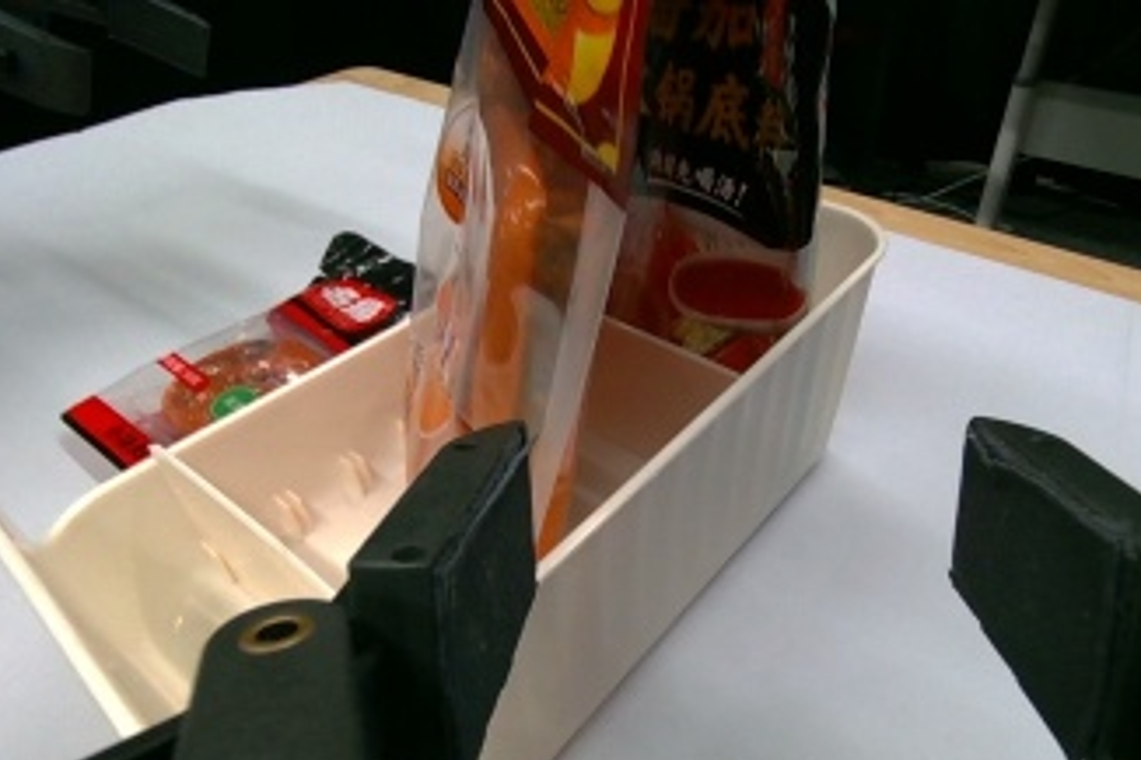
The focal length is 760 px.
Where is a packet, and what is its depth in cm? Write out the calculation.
Position in the image: (225, 369)
Endpoints: (99, 450), (397, 259)
Apparent size = √((397 − 99)² + (450 − 259)²) = 354 px
Physical size ≈ 14.8 cm
Distance from the camera = focal length × physical size / apparent size = 760 × 14.8 / 354 = 31.8 cm
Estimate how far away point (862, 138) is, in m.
1.706
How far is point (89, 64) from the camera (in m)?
0.264
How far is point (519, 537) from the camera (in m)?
0.091
